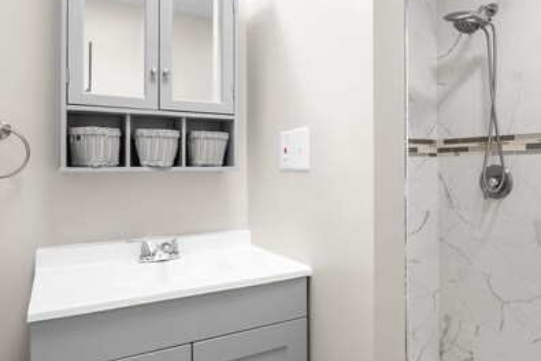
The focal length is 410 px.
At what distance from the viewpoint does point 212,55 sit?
154cm

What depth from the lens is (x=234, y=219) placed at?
1.76 meters

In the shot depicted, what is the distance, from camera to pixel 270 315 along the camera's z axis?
1.29 metres

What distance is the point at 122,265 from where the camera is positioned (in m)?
1.48

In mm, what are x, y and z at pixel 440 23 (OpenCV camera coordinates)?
(975, -899, 2266)

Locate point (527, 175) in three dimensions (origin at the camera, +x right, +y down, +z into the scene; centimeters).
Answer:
(122, -2, 188)

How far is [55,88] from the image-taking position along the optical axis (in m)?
1.44

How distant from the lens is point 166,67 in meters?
1.43

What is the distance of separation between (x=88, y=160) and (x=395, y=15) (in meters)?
1.05

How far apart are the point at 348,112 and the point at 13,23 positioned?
1.14 m

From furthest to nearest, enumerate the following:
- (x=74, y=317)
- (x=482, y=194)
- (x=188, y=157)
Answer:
1. (x=482, y=194)
2. (x=188, y=157)
3. (x=74, y=317)

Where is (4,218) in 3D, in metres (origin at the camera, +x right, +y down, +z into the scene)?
(-0.87, 0.12, 1.37)

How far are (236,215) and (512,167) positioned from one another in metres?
1.35

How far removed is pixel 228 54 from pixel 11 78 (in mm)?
730

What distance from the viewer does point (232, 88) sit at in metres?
1.55

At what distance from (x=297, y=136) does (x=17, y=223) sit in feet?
3.21

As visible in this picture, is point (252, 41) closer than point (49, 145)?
No

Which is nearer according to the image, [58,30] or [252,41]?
[58,30]

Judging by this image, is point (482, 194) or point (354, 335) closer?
point (354, 335)

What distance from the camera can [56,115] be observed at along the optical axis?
1440 millimetres

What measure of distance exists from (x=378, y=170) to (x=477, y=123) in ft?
4.31

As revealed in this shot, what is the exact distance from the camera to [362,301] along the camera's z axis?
1.14m

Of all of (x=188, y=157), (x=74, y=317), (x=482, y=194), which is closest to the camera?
(x=74, y=317)
